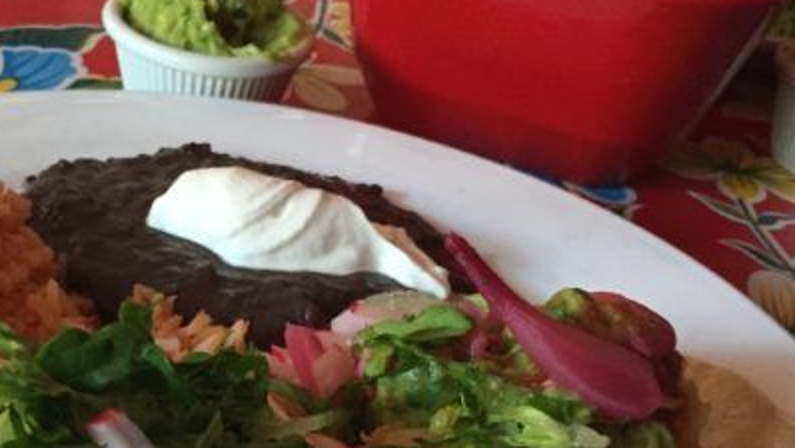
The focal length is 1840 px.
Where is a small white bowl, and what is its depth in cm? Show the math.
Position in the image: (196, 65)
Opposite edges: (116, 51), (288, 83)
Apparent size = √((288 - 116)² + (83 - 51)²) = 175 px
Real size ≈ 5.3 cm
Depth = focal length × real size / apparent size = 1840 × 5.3 / 175 = 55.7 cm
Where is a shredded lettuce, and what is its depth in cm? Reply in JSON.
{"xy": [184, 431], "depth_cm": 36.0}
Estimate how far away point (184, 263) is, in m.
0.484
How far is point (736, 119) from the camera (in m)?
0.663
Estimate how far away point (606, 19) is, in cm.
52.5
